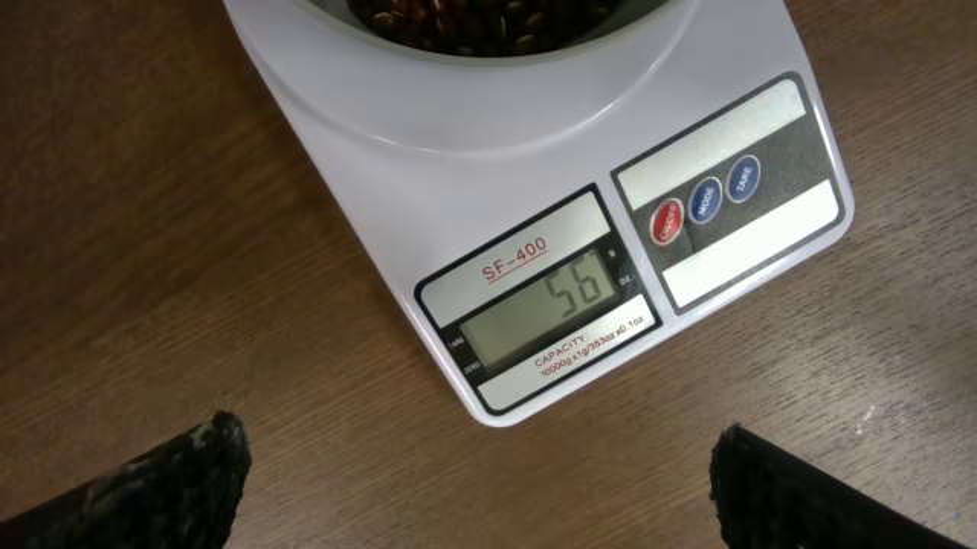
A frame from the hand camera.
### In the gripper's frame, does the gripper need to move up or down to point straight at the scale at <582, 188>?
Shift up.

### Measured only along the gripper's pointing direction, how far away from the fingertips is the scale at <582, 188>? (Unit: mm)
Close to 84 mm.

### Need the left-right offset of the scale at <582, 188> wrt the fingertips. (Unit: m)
Around 0.030 m right.

